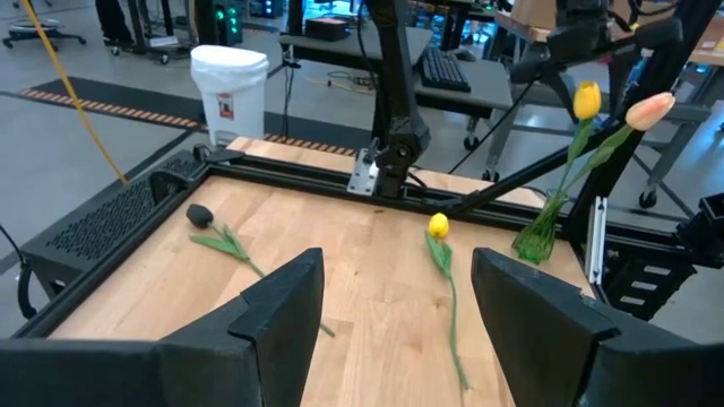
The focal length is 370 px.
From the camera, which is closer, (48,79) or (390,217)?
(390,217)

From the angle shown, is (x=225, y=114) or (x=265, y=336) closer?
(x=265, y=336)

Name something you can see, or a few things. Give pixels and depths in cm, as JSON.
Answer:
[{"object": "green vase", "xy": [541, 231], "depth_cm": 64.5}]

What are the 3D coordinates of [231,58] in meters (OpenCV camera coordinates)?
(-0.868, -0.970, 2.365)

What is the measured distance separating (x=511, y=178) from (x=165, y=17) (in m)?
5.21

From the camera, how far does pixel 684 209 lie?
2.63 meters

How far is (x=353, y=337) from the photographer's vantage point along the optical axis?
1.585 ft

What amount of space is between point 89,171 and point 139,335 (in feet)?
7.89

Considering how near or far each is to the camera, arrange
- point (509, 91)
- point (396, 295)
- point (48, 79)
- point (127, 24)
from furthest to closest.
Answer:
1. point (127, 24)
2. point (48, 79)
3. point (509, 91)
4. point (396, 295)

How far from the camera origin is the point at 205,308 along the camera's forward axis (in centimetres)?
49.1

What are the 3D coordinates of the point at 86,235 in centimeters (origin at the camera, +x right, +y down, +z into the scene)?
(-73.5, 7.4, 95.7)

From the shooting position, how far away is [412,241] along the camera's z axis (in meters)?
0.66

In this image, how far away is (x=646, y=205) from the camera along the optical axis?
2.57 meters

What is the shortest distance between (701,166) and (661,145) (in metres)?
1.17

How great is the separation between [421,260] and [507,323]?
0.54 m

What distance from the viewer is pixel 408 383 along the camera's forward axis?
43.9 centimetres

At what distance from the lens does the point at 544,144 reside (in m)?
2.93

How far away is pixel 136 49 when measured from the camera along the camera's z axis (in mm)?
4251
